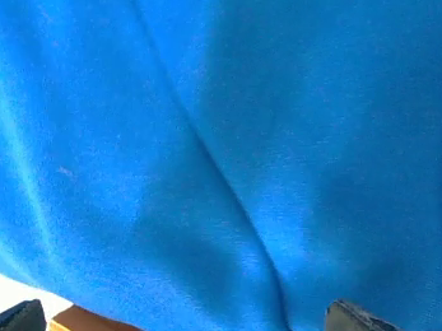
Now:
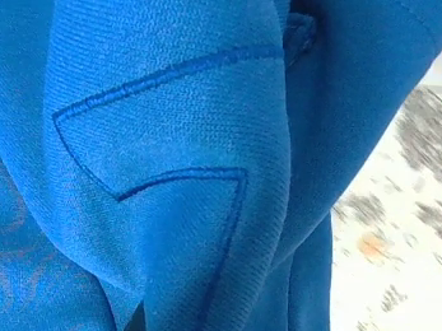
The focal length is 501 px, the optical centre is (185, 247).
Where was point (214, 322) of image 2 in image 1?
moved
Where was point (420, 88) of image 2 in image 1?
out of view
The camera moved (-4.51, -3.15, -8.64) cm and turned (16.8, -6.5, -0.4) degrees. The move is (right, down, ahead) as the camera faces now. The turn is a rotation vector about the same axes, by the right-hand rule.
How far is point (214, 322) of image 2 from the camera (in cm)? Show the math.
Match in image 1: it moved, so can't triangulate
Depth ≈ 9.3 cm
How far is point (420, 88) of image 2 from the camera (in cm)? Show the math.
Match in image 1: out of view, so can't triangulate
Depth ≈ 28.0 cm
